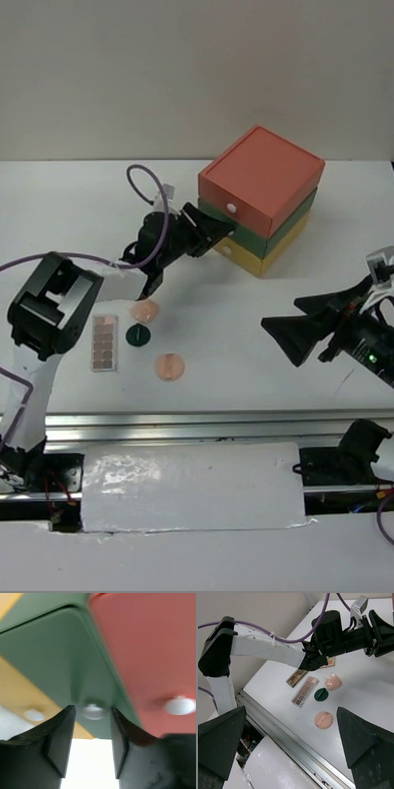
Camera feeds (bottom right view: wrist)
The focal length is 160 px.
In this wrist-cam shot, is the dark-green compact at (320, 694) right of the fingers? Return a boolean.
true
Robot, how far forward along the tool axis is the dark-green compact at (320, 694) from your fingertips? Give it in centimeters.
about 27.6 centimetres
